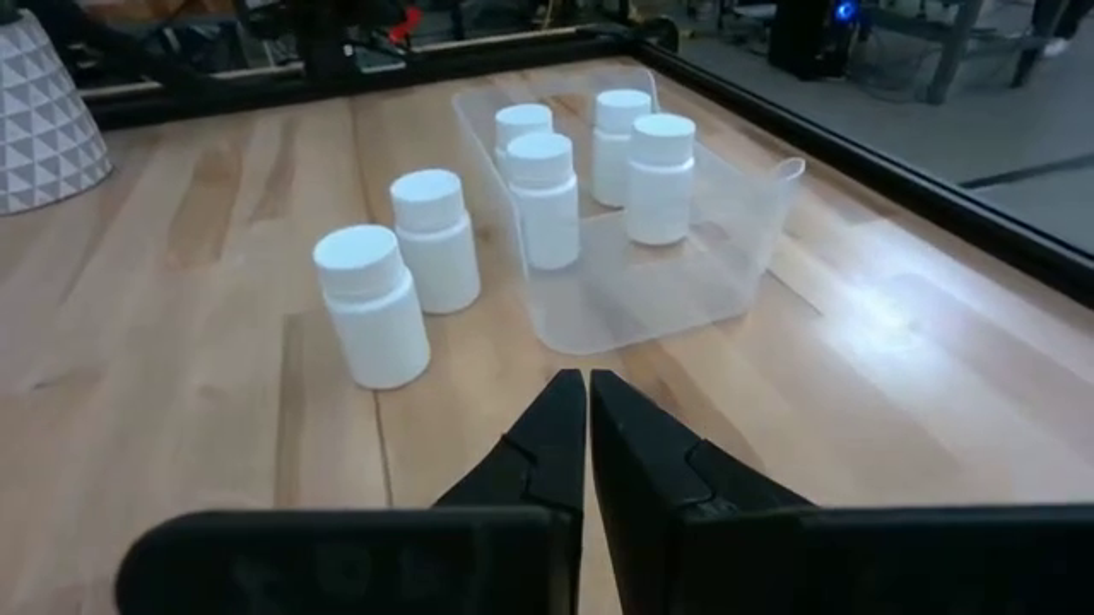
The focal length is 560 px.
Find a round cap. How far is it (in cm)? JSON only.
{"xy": [428, 190], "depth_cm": 27.9}
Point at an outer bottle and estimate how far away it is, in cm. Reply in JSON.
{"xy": [366, 281], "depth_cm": 23.4}
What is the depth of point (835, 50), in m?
3.298
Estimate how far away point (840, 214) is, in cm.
37.6
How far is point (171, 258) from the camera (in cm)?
37.7
